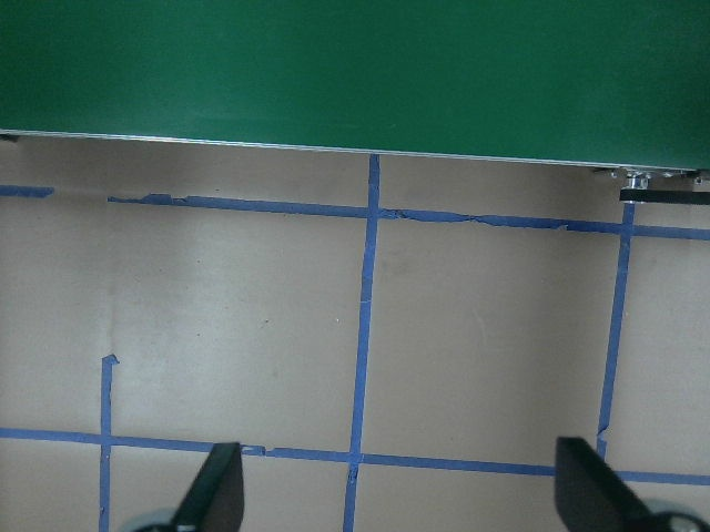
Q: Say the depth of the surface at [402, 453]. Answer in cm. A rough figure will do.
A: 51 centimeters, roughly.
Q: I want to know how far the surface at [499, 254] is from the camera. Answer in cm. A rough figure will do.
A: It's about 49 centimeters away.
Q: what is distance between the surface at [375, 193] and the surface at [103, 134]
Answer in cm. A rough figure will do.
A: roughly 24 centimeters
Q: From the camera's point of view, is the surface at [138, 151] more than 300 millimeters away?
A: yes
